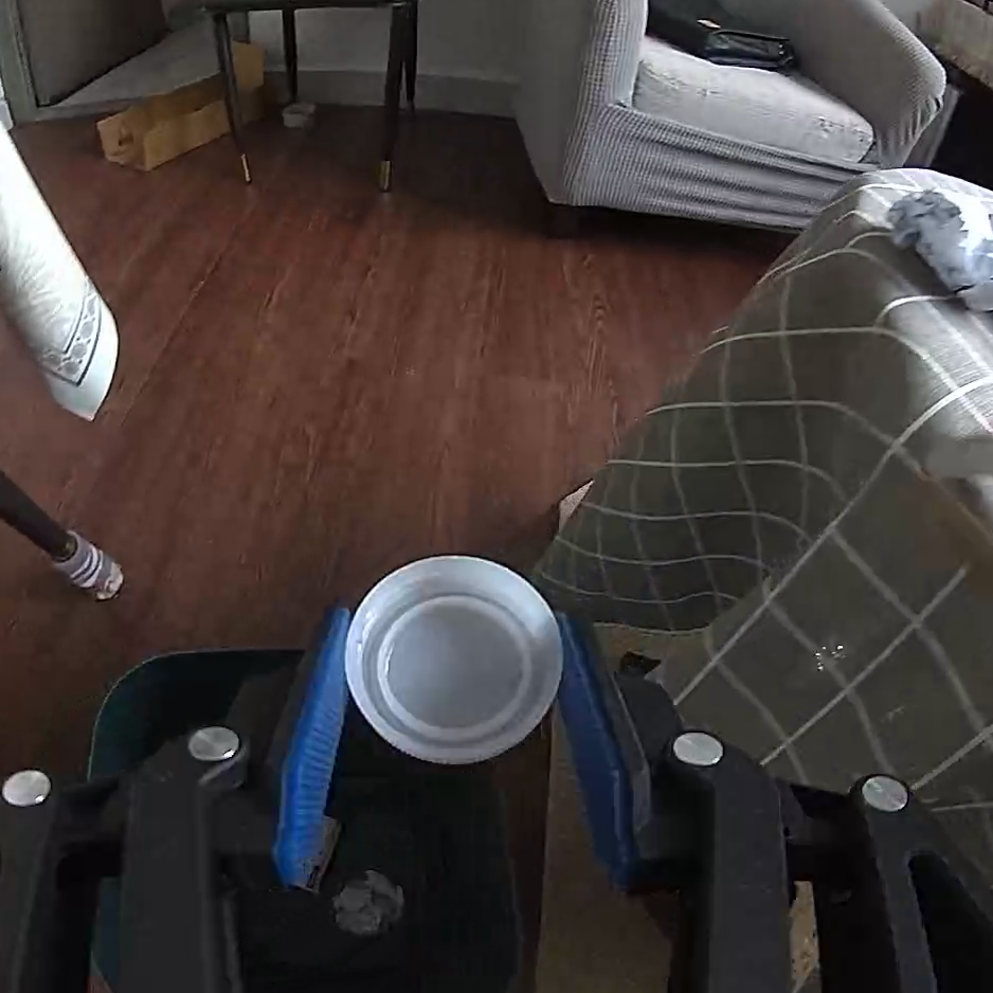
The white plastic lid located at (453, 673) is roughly 4.0 cm across.
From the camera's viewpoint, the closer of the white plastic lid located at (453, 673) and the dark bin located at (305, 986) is the white plastic lid.
